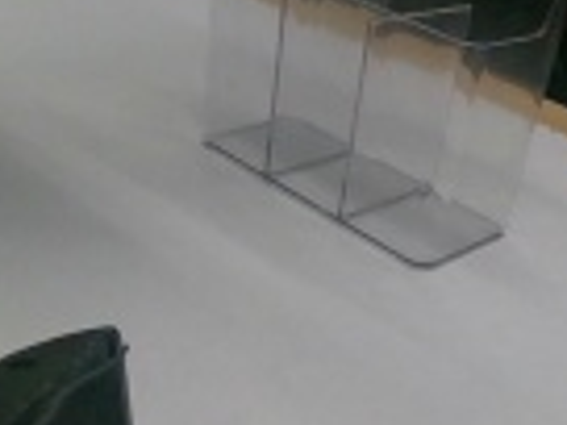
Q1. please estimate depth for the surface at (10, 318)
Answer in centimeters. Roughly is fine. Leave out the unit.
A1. 28

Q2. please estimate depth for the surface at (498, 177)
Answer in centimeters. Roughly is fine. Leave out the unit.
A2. 34

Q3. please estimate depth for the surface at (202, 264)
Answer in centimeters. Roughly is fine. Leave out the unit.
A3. 32

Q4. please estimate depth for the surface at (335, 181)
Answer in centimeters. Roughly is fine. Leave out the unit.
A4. 35

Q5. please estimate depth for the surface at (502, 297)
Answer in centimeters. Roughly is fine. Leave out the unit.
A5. 32

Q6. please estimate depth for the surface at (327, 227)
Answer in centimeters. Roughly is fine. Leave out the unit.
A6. 35

